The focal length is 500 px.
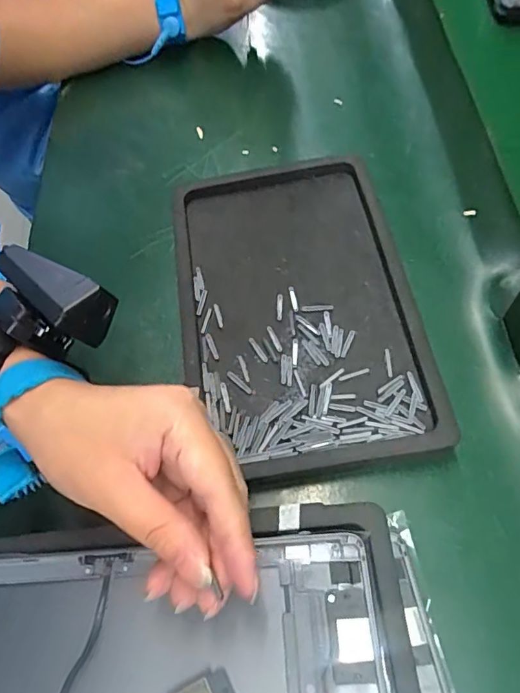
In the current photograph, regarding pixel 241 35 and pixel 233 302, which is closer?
pixel 233 302

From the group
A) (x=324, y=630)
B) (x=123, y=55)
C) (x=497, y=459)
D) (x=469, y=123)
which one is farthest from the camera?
(x=123, y=55)

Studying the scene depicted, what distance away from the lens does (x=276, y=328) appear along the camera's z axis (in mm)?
340

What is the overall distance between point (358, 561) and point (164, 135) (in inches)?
15.93

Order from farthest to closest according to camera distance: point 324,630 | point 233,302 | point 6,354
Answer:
point 233,302
point 6,354
point 324,630

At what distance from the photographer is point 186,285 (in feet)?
1.23

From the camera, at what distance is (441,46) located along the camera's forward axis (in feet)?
1.58

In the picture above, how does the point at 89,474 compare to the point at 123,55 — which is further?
the point at 123,55

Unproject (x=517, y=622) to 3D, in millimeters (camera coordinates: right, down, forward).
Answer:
(133, 143, 253)

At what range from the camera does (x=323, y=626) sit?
0.22m

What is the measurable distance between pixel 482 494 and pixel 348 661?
0.13 meters

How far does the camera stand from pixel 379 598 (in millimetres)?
230

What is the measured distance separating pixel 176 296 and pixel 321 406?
0.14 m

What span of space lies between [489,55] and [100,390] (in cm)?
51.9

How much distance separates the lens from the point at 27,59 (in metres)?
0.51

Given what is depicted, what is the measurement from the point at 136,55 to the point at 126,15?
0.108ft

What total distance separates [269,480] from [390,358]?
110 millimetres

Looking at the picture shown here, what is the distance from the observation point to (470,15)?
0.53 meters

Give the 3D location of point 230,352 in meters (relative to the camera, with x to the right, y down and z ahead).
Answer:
(-0.020, 0.005, 0.334)

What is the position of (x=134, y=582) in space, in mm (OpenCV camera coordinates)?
(-62, 118, 241)

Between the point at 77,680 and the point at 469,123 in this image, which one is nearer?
the point at 77,680

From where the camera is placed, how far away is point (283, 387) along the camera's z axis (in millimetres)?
317

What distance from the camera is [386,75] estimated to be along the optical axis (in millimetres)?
480
